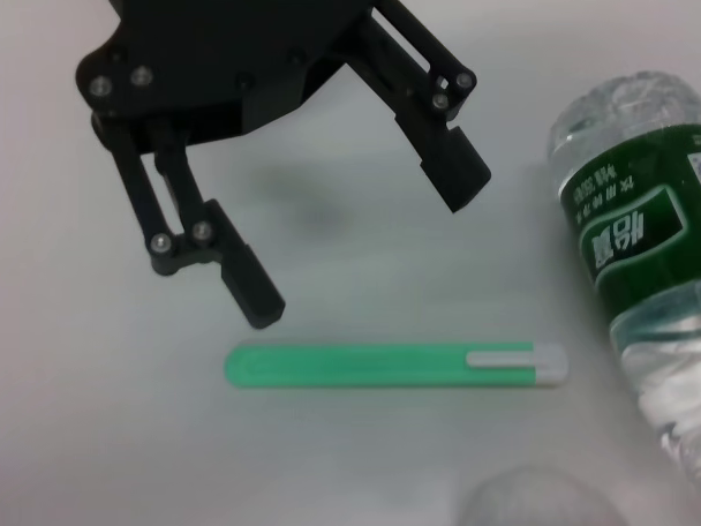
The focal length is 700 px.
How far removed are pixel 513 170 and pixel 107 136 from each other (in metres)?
0.186

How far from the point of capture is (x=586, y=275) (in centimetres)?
28.0

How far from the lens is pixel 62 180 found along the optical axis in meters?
0.315

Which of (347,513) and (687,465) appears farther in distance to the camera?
(347,513)

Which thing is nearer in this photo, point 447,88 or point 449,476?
point 447,88

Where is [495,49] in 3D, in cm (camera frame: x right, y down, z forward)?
(6.8, -10.1, 33.3)

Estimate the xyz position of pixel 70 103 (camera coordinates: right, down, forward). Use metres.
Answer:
(-0.131, -0.075, 0.333)

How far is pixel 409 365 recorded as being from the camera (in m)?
0.260

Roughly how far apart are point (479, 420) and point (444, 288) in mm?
54

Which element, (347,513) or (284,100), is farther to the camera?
(347,513)

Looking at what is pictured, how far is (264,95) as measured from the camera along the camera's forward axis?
174 millimetres

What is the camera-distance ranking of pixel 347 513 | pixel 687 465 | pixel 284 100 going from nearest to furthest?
pixel 284 100
pixel 687 465
pixel 347 513

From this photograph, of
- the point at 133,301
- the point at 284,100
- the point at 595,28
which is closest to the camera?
the point at 284,100

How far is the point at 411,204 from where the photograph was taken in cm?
29.9

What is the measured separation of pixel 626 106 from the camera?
0.803 feet

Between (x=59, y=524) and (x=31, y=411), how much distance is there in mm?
45

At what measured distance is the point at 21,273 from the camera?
296mm

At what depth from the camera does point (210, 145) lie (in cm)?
31.9

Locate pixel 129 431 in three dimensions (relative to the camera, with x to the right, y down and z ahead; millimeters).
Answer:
(-83, 63, 265)

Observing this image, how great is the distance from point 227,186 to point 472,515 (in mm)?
169

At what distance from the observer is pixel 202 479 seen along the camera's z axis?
255 millimetres

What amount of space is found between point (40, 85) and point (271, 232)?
14.1 cm

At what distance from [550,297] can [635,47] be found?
0.135 metres
